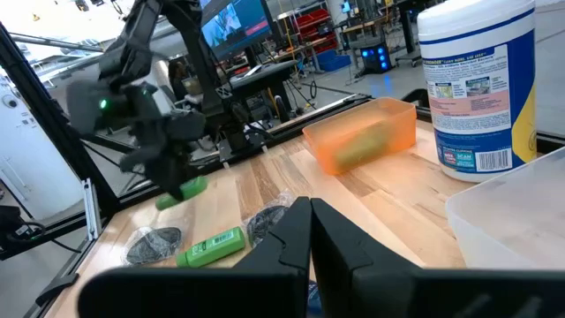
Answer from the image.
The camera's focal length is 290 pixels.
further back: point (x=54, y=118) or point (x=529, y=232) = Point (x=54, y=118)
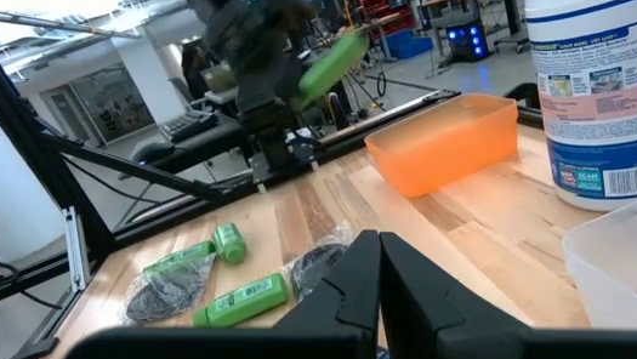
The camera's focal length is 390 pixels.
further back: point (x=192, y=144) or point (x=334, y=222) = Point (x=192, y=144)
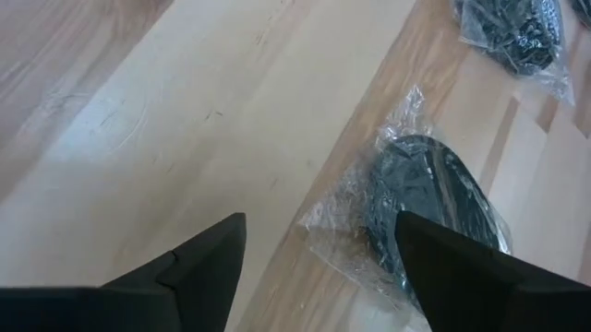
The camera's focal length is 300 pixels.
further back: point (x=143, y=305) or point (x=414, y=123) = Point (x=414, y=123)
